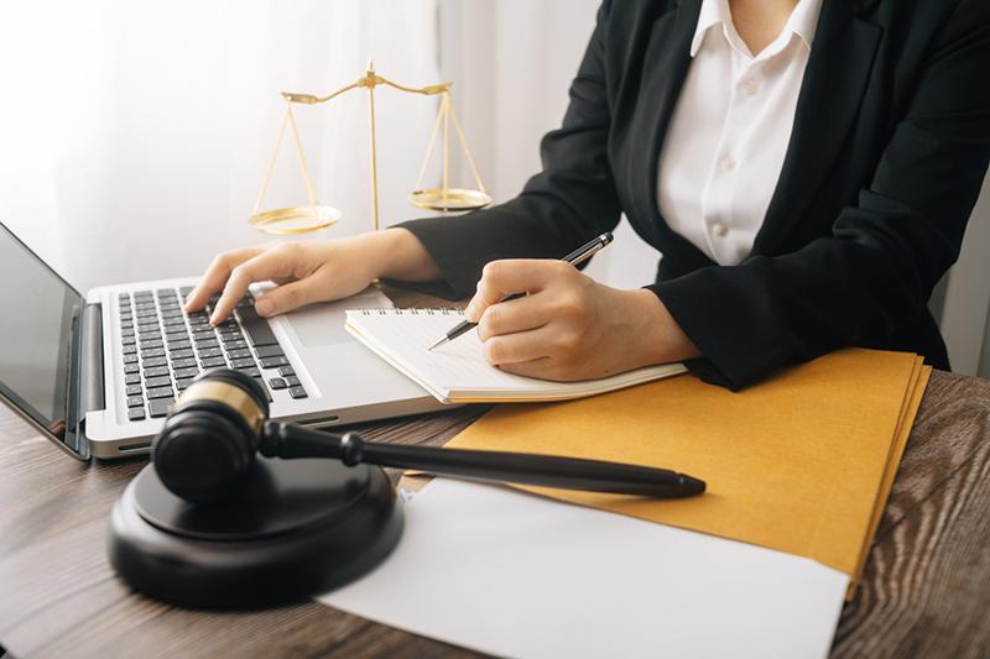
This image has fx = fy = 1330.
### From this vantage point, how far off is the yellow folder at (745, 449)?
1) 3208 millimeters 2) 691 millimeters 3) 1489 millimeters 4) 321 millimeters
2

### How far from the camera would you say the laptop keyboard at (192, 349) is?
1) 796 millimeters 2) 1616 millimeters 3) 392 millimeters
1

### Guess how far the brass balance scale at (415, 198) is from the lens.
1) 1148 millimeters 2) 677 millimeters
1

